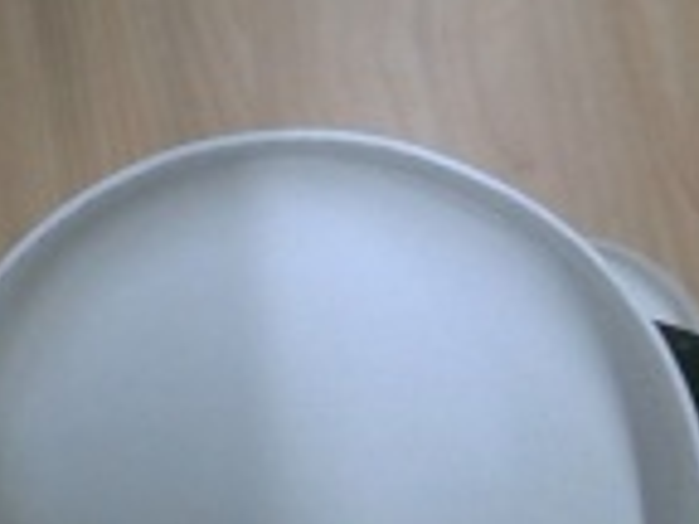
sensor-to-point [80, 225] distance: 7.7 centimeters.
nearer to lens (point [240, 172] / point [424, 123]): Point [240, 172].
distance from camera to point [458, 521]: 8.0 centimeters.
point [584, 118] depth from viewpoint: 40.8 centimeters.
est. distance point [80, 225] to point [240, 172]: 1.3 centimeters.
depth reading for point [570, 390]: 8.2 centimeters.
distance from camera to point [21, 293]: 7.7 centimeters.
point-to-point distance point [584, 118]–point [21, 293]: 35.2 centimeters.
